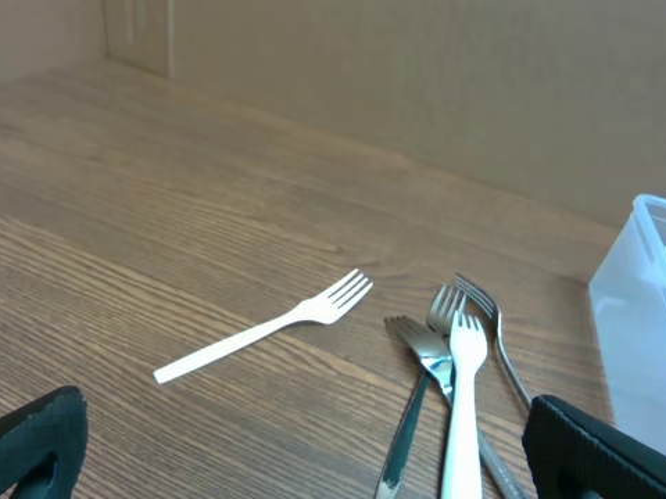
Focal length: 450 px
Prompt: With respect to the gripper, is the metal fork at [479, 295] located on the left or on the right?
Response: Right

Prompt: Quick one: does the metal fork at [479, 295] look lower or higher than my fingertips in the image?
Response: Higher

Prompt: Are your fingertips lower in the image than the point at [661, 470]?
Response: No

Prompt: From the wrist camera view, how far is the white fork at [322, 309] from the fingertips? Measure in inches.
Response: ~9.7 inches

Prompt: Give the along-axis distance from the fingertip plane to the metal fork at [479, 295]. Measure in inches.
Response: ~10.2 inches

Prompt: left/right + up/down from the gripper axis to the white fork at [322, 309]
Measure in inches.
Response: 0.4 inches right / 4.7 inches down

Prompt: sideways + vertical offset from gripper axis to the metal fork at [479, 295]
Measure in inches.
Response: 5.8 inches right / 5.2 inches down

